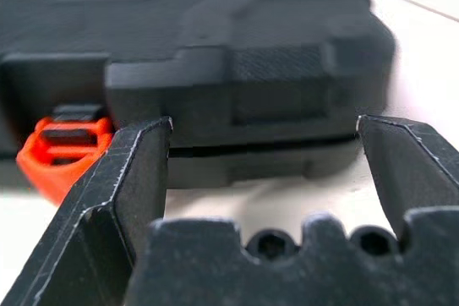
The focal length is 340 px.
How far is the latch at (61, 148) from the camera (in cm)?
11.6
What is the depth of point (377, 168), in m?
0.093
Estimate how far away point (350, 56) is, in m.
0.112
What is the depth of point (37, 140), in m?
0.111
